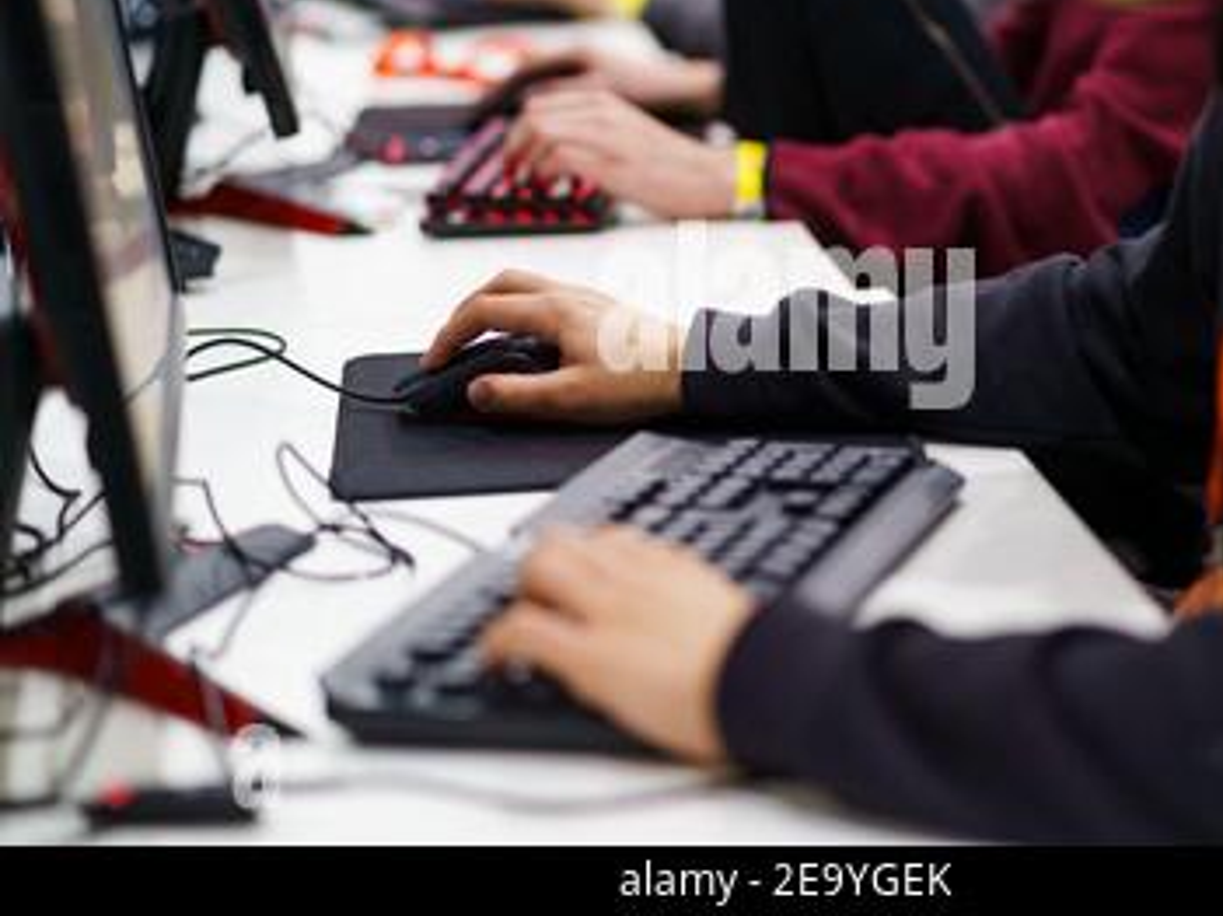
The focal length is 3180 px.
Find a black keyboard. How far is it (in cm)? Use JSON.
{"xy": [669, 498], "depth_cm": 198.8}
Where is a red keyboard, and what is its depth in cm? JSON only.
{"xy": [508, 197], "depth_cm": 276.2}
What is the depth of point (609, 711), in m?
1.77
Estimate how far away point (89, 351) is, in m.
1.78
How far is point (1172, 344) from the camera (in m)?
2.20
